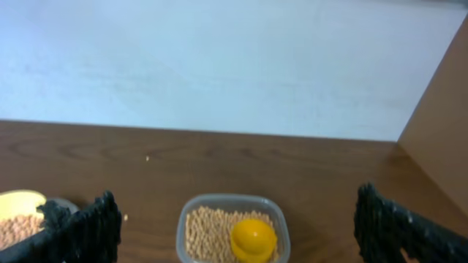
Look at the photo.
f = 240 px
[request] How far do I shift left or right to line up with the bowl located at column 229, row 201? Use cm. Tell me briefly.
[reply] Looks like 0.4 centimetres left.
[request] How far apart are the jaw tips and the bright yellow scoop located at column 254, row 238? Use cm. Answer in a sentence.
[reply] Distance is 28.7 centimetres.
